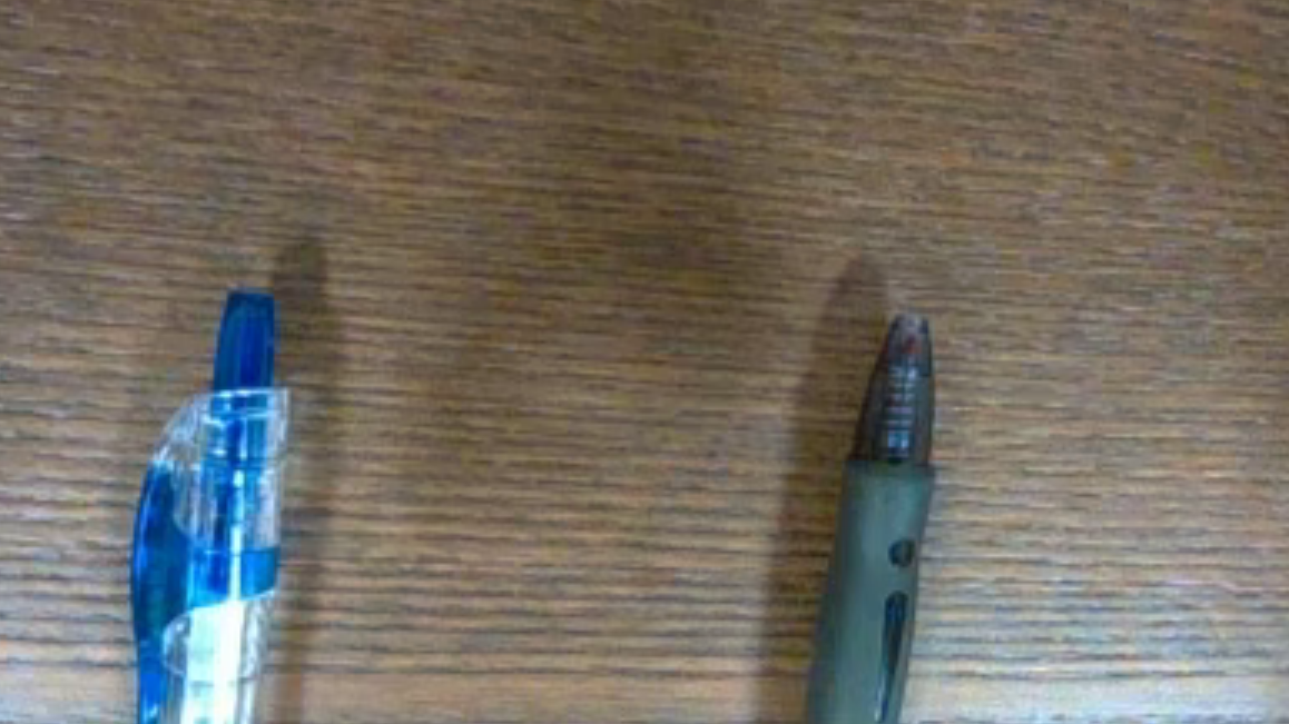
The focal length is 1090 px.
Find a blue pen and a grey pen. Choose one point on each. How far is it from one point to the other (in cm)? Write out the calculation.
Blue pen: at (212, 492), depth ~ 11.7 cm
Grey pen: at (869, 592), depth ~ 12.6 cm
Offset across the image ~ 7.3 cm
Depth offset = 12.6 - 11.7 = 0.9 cm
Distance = sqrt(offset across the image**2 + depth offset**2) = sqrt(7.3**2 + 0.9**2) = 7.4 cm
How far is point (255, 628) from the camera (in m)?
0.12
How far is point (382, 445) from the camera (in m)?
0.13
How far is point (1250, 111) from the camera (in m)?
0.13
